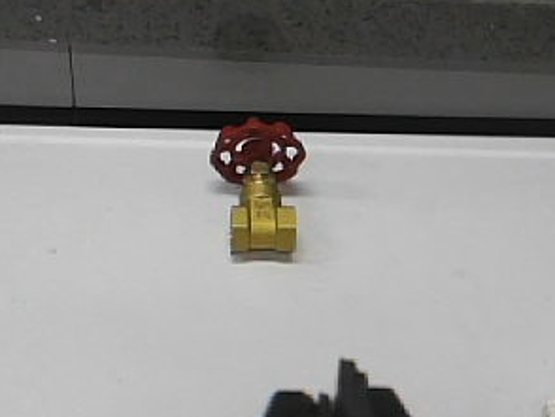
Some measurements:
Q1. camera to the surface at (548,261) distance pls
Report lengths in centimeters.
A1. 50.2 cm

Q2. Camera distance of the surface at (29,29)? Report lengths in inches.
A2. 20.9 in

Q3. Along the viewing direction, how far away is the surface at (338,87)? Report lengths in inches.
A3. 22.9 in

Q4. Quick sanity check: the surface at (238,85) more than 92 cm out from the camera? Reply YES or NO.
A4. NO

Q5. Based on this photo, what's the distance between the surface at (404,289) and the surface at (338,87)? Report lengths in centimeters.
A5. 16.0 cm

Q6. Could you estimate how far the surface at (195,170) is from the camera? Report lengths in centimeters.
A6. 54.9 cm

